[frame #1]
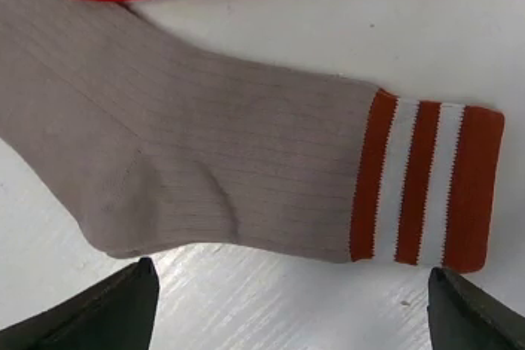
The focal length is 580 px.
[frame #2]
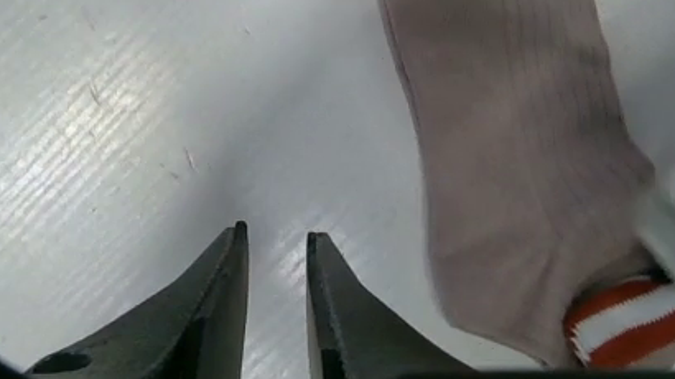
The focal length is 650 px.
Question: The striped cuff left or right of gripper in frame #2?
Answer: right

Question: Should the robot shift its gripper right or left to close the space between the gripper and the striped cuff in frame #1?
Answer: right

